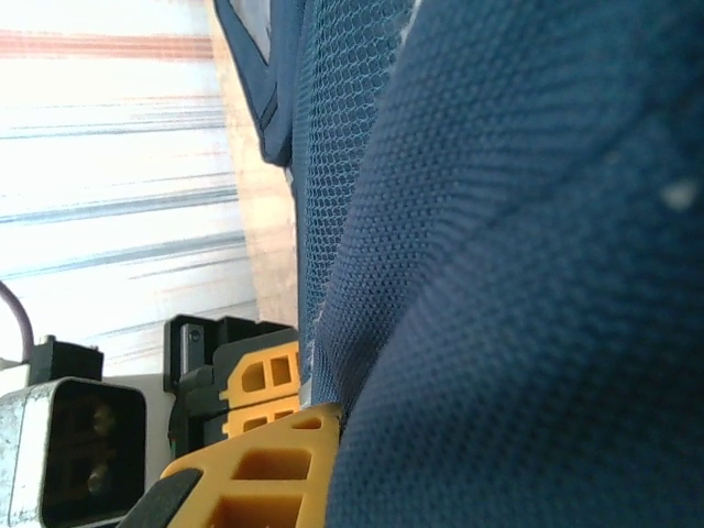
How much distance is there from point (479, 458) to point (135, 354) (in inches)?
27.28

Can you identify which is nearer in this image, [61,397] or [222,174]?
[61,397]

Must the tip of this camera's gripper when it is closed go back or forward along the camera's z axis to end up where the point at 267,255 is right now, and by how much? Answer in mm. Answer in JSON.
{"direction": "forward", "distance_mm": 458}

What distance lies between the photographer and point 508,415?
2.00 inches

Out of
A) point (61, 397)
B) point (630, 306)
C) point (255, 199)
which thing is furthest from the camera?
point (255, 199)

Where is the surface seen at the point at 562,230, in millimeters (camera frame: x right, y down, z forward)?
(22, -3, 46)

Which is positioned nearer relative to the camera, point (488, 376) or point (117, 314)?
point (488, 376)

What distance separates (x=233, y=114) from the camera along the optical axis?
22.35 inches

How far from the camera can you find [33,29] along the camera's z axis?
0.556 meters

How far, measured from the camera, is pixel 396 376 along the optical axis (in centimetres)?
6.2

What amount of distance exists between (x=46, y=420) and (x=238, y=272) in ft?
1.954

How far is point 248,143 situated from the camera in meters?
0.534

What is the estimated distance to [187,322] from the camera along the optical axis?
0.680ft

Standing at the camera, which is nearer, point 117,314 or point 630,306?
point 630,306

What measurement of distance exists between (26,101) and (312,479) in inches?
27.56

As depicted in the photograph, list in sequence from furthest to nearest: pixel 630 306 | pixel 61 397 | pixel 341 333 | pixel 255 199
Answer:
pixel 255 199, pixel 61 397, pixel 341 333, pixel 630 306

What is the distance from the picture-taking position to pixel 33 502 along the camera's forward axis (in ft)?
0.355

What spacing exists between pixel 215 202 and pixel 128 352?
10.27 inches

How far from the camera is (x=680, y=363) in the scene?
0.135 feet

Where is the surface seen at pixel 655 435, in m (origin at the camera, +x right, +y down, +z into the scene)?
(0.031, 0.018, 0.044)

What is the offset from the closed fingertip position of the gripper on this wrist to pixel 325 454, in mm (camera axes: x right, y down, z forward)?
(-6, -5, -26)

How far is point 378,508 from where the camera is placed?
5.4 centimetres

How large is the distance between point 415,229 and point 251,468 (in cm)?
4.6

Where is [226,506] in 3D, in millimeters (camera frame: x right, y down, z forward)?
(-17, 33, 58)

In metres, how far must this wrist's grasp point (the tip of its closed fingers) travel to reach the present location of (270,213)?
0.433

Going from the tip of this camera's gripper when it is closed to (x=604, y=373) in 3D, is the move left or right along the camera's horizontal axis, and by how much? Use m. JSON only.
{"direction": "right", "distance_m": 0.025}

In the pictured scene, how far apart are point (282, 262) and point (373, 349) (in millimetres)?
428
